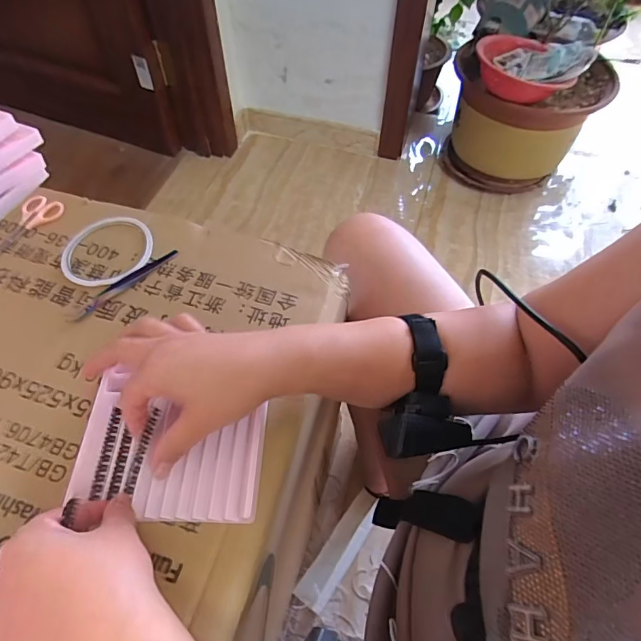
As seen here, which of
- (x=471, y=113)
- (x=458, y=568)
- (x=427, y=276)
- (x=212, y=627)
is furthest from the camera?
(x=471, y=113)

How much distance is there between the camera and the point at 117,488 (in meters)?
0.36

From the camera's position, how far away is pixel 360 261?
57.2 centimetres

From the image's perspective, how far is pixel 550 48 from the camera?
115.2cm

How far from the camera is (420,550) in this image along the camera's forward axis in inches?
14.77

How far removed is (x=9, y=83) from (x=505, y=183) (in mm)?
1609

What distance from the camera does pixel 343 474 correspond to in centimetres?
88.1

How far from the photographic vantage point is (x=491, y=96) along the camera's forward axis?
3.688 ft

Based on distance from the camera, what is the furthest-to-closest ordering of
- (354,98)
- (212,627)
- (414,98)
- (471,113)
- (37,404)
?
(414,98) > (354,98) > (471,113) > (37,404) > (212,627)

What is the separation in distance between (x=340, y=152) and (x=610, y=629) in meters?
1.44

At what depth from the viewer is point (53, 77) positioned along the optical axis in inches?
54.94

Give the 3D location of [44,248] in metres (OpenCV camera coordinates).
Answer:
(-0.298, -0.078, 0.494)

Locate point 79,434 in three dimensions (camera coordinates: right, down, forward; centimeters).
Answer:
(-20.2, 9.6, 38.4)

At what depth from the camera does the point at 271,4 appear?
122.9 cm

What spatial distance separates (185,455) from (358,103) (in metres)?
1.29

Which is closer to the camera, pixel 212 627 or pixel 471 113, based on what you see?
pixel 212 627

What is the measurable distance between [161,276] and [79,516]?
9.24 inches

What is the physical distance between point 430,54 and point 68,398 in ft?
5.56

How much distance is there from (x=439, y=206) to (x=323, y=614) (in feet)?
3.51

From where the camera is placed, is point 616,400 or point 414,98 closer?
point 616,400

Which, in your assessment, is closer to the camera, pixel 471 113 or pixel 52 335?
pixel 52 335

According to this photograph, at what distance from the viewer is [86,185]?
1.79m

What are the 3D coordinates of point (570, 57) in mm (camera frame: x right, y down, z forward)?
(589, -620, 1080)
